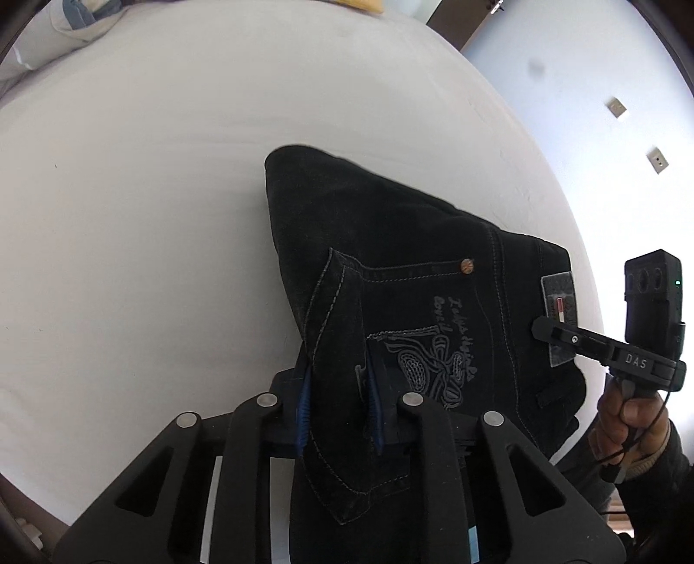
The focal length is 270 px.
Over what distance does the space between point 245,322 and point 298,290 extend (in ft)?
0.146

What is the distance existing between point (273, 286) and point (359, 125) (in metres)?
0.185

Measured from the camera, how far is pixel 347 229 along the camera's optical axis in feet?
0.476

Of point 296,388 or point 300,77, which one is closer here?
point 296,388

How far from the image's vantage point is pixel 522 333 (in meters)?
0.177

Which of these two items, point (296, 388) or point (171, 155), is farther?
point (171, 155)

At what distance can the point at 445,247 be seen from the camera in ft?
0.555

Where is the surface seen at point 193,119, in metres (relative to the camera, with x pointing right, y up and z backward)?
(-0.131, 0.144, -0.176)

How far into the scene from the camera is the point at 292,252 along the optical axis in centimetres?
12.5

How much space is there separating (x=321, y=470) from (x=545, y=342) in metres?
0.203

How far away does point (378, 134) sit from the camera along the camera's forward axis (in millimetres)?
236

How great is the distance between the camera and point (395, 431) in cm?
7.0

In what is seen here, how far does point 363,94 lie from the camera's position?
258 mm

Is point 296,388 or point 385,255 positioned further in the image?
point 385,255

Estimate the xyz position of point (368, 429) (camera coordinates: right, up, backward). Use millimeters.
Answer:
(10, -58, -97)

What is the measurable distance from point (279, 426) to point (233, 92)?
0.281 m

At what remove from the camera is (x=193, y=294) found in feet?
0.444
